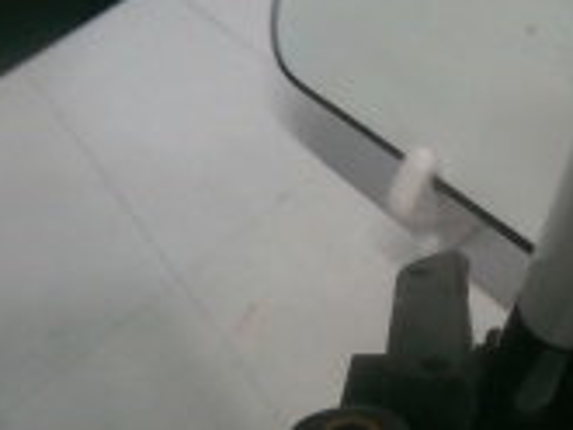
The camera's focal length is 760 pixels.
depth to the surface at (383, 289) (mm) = 247
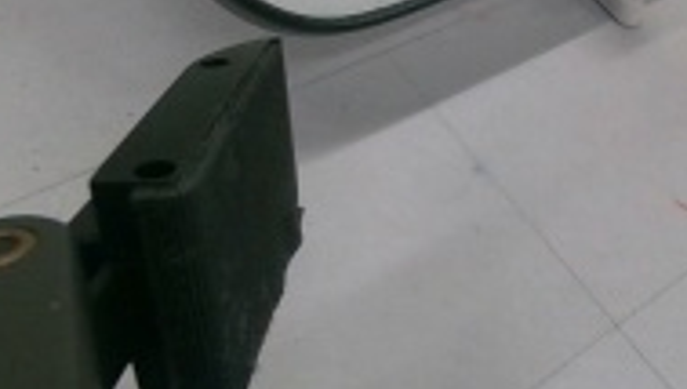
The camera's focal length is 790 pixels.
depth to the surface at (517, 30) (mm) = 217
